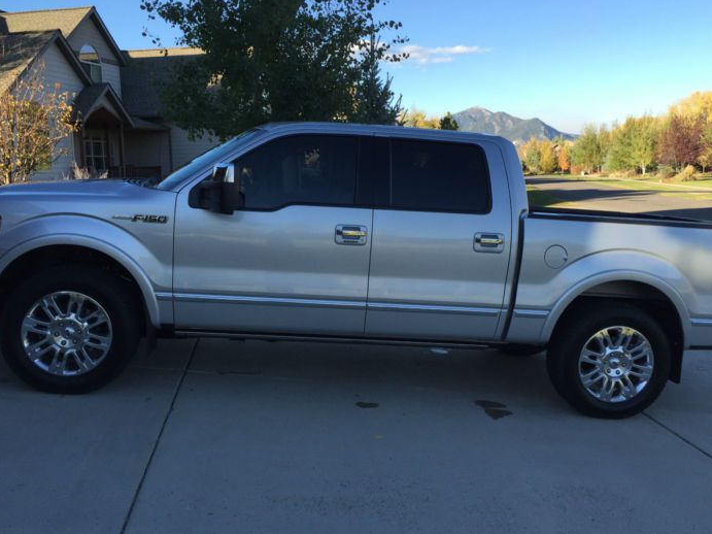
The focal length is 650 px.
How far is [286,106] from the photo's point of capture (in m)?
10.8

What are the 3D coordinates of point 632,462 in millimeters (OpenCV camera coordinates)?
(1741, 1230, 4094)

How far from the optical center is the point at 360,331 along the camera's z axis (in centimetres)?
465

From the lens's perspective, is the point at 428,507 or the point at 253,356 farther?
the point at 253,356

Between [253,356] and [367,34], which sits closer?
[253,356]

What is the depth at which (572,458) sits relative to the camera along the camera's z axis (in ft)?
13.4

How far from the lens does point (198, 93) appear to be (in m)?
11.1

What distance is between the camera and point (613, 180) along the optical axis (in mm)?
59008

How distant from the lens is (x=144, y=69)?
90.1 feet

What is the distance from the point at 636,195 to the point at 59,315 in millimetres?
33744

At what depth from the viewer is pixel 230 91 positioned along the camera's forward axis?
10781 millimetres

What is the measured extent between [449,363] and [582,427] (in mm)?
1559

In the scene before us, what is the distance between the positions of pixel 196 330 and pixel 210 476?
1324mm

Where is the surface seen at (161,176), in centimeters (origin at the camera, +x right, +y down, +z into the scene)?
(-160, -74, 528)

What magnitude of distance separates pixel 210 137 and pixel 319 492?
1054cm

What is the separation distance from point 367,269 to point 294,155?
987mm

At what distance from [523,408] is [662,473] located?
112cm

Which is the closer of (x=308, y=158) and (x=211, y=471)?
(x=211, y=471)

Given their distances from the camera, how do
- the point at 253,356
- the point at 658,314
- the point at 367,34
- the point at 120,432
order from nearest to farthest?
the point at 120,432, the point at 658,314, the point at 253,356, the point at 367,34

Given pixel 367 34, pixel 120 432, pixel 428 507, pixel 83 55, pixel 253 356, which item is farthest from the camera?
pixel 83 55

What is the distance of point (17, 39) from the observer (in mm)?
18699

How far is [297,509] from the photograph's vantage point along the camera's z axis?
11.0ft

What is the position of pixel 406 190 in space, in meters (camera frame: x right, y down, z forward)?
(0.36, -0.55, 4.64)
